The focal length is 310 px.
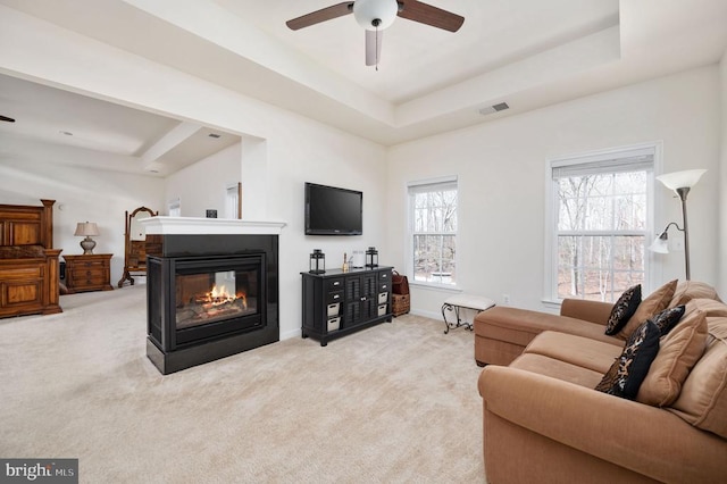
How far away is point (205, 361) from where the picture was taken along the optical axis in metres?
3.03

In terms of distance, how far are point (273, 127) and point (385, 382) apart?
3.00 meters

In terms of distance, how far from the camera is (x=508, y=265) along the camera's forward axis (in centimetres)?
394

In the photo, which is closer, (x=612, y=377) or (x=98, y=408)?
(x=612, y=377)

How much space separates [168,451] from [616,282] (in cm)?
415

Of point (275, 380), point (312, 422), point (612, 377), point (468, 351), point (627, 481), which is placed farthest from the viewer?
point (468, 351)

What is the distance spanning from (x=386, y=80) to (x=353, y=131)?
96 centimetres

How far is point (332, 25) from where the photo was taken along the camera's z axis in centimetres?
276

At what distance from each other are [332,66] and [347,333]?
3.06m

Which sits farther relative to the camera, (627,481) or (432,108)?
(432,108)

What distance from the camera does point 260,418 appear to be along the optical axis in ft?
7.02

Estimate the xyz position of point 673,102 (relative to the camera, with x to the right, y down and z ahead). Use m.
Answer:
(2.88, -1.29, 2.91)

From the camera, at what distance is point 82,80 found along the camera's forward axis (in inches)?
95.8

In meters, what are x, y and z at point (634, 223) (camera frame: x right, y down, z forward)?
(2.76, -0.19, 3.19)

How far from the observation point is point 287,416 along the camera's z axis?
217cm

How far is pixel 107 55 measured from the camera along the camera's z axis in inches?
99.6

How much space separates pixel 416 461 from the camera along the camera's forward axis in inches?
68.5

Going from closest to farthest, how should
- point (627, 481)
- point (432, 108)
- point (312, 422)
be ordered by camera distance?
point (627, 481)
point (312, 422)
point (432, 108)

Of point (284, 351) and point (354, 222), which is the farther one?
point (354, 222)

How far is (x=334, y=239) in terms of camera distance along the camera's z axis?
4.38m

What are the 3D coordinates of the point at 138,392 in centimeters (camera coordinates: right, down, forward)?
(-178, 119, 247)

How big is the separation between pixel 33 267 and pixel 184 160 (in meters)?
2.85

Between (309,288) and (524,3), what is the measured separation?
11.0 feet
